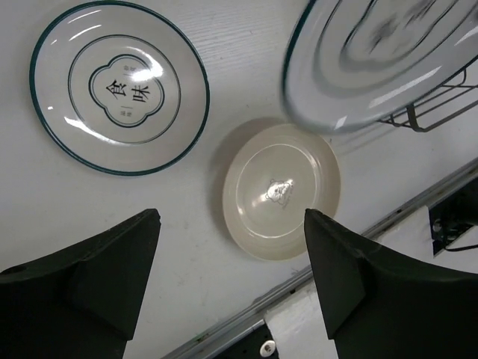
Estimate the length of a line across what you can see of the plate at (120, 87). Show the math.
Physical size ≈ 18.1 cm
Opposite edges: (82, 161), (156, 14)
Size in the image = √((156 − 82)² + (161 − 14)²) = 165 px
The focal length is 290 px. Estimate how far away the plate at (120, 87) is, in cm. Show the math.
Distance = focal length × physical size ÷ size in the image = 290 × 18.1 ÷ 165 = 31.8 cm
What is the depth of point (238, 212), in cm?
40.7
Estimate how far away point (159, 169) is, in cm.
33.9
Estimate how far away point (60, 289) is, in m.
0.070
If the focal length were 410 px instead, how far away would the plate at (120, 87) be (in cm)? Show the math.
Distance = focal length × physical size ÷ size in the image = 410 × 18.1 ÷ 165 = 45.0 cm
